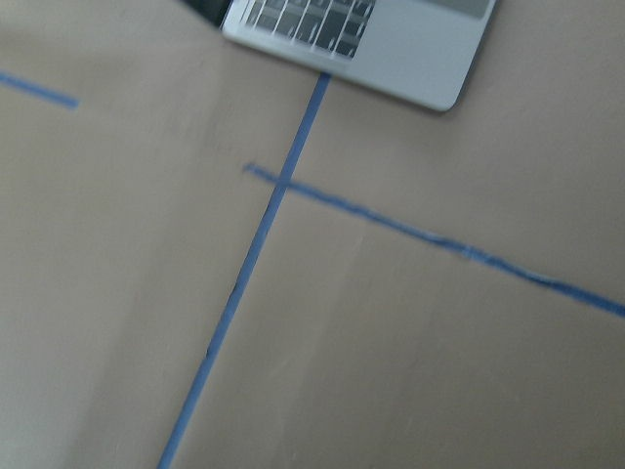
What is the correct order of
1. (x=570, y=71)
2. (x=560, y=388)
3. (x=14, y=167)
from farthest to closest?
(x=14, y=167) → (x=570, y=71) → (x=560, y=388)

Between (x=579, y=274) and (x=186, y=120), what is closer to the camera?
(x=579, y=274)

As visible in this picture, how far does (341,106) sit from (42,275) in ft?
0.997

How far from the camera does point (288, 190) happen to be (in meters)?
0.390

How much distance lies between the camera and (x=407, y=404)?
0.363 metres

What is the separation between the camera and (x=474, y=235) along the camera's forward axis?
37.0 centimetres

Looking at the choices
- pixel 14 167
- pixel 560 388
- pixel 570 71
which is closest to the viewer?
pixel 560 388

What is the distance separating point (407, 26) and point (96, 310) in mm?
364

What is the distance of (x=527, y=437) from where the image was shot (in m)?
0.351

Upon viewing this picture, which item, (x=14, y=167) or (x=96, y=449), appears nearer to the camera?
(x=96, y=449)

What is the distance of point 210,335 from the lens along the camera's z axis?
1.260ft

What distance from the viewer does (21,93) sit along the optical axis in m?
0.424

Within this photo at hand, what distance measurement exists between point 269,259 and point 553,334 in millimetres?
235

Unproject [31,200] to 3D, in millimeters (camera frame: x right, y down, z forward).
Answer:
(-256, -33, 413)

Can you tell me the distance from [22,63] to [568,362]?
546 mm

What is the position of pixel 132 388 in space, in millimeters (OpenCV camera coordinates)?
(-154, 129, 386)

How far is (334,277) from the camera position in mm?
378

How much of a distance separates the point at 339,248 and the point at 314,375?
106 millimetres

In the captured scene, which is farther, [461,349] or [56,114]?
[56,114]

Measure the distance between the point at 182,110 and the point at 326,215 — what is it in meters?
0.161

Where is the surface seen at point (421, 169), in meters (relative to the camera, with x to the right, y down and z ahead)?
(0.091, -0.057, 0.380)

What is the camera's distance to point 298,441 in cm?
36.8

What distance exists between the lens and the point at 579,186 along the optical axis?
0.365 metres
